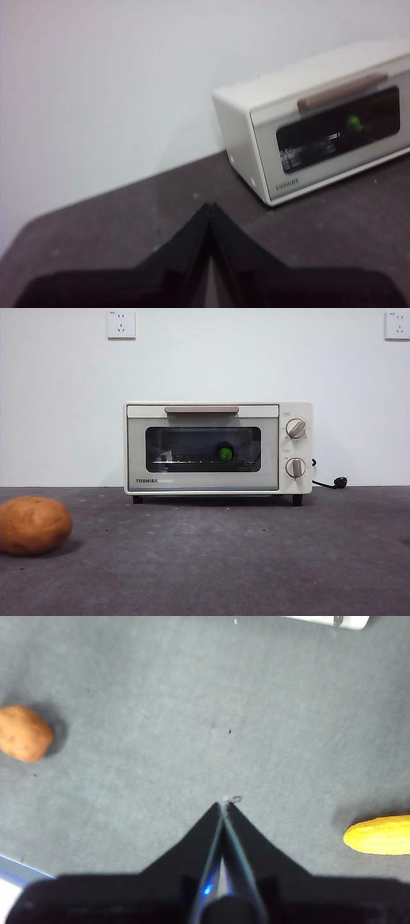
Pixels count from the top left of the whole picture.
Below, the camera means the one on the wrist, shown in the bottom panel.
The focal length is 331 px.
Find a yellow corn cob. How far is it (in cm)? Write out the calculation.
Position in the image: (403, 833)
Edge pixels: (398, 815), (398, 854)
Size in pixels = 854 − 815 = 39 px
True size ≈ 4.0 cm
Depth = focal length × true size ÷ size in pixels = 331 × 4.0 ÷ 39 = 33.9 cm
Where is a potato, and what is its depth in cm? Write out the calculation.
Position in the image: (20, 733)
Edge pixels: (7, 755), (32, 710)
Size in pixels = √((32 − 7)² + (755 − 710)²) = 51 px
True size ≈ 6.6 cm
Depth = focal length × true size ÷ size in pixels = 331 × 6.6 ÷ 51 = 42.8 cm
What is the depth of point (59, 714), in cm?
47.7
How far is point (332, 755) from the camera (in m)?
0.41
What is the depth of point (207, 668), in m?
0.45
